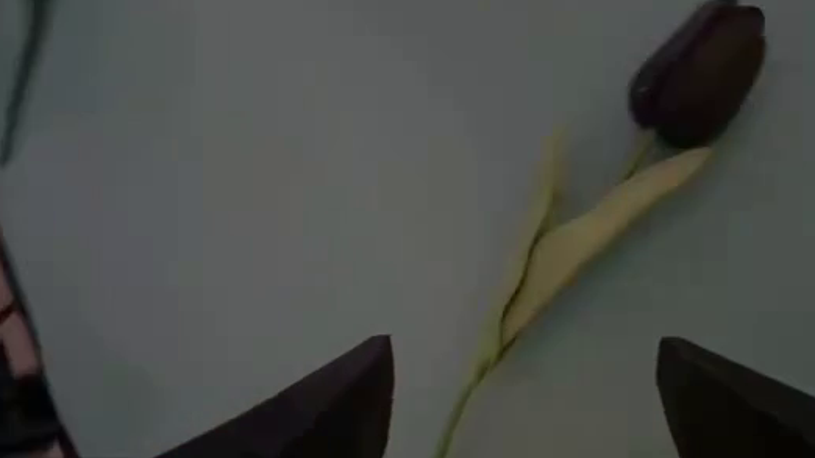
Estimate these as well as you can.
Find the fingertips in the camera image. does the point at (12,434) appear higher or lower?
lower
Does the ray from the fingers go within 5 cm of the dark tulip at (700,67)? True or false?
false
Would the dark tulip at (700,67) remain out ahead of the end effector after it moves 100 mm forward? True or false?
false
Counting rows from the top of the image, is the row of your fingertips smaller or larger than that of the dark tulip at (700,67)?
larger
